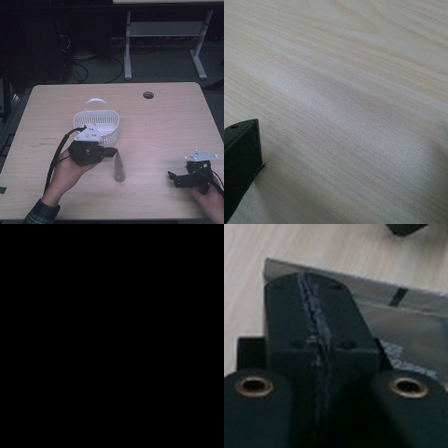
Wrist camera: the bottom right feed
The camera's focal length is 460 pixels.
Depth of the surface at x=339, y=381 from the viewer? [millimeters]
84 millimeters
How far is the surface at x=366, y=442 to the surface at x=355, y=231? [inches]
9.8 inches
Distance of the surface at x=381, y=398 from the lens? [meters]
0.074 meters
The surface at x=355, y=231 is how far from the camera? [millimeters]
314 millimeters
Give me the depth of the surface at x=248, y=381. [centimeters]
7.5 centimeters
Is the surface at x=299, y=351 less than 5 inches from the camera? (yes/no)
yes
